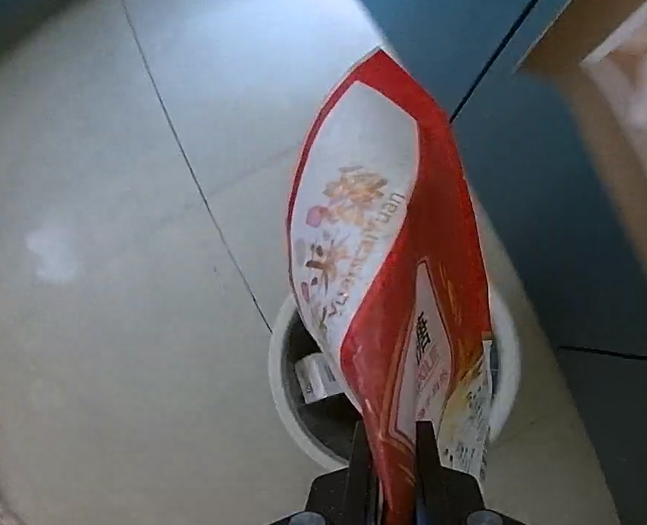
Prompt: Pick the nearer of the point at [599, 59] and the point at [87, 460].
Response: The point at [599, 59]

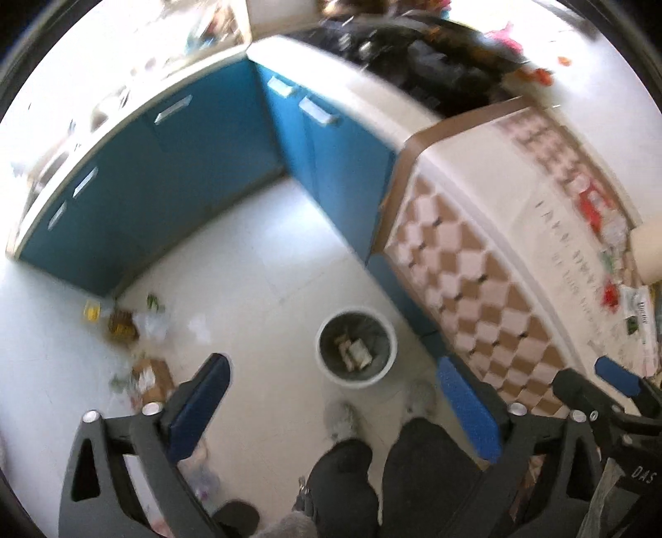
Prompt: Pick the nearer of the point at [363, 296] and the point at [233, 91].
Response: The point at [233, 91]

